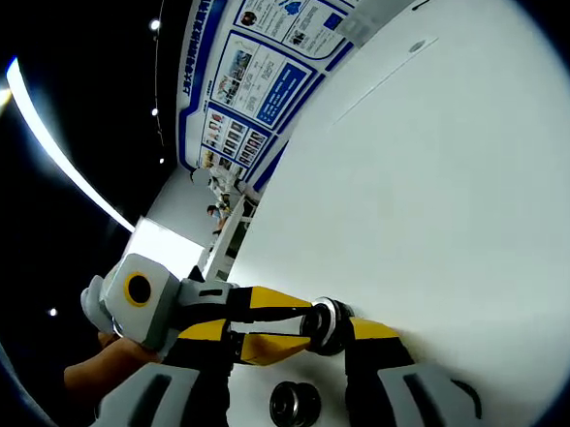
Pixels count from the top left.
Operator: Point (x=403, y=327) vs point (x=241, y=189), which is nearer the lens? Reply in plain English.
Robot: Point (x=403, y=327) is nearer the lens.
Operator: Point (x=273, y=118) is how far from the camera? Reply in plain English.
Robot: 2.50 m, roughly.
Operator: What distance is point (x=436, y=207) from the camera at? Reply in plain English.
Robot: Point (x=436, y=207) sits about 0.10 m away.
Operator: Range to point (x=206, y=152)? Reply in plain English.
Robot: I'd estimate 3.47 m.
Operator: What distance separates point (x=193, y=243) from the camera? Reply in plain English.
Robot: 3.83 m.
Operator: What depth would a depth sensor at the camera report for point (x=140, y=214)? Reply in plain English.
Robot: 3.55 m or so.
